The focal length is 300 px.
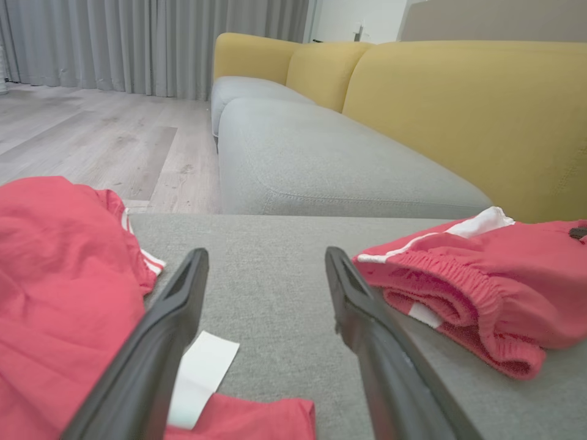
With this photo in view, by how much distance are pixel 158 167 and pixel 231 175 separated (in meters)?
0.812

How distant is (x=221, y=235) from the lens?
0.957ft

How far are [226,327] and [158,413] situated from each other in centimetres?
12.9

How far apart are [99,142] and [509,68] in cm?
175.5

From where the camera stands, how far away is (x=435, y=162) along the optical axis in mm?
845

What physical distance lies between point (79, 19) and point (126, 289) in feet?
11.986

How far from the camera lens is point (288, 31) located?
3.163 meters

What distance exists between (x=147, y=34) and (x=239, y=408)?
3.594 meters

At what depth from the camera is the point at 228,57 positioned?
94.75 inches

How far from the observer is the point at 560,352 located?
0.713 feet

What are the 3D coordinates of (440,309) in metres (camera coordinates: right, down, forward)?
(0.100, 0.061, 0.210)

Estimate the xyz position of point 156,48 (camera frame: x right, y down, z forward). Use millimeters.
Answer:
(-1368, -1719, 2910)

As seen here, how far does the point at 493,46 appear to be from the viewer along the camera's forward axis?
0.833 meters

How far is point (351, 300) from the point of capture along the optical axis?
82 mm

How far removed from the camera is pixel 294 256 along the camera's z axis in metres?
0.271

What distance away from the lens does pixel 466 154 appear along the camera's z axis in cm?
82.3

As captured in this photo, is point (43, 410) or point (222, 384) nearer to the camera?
point (43, 410)

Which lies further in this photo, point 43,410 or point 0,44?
point 0,44

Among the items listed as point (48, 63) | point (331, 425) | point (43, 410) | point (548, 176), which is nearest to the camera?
point (43, 410)

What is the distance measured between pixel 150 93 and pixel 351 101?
99.28 inches

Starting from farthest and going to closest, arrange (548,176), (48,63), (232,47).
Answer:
(48,63)
(232,47)
(548,176)

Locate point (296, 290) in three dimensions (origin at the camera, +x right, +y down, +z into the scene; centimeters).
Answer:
(0.2, 5.4, 22.7)

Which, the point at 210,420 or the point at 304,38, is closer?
the point at 210,420
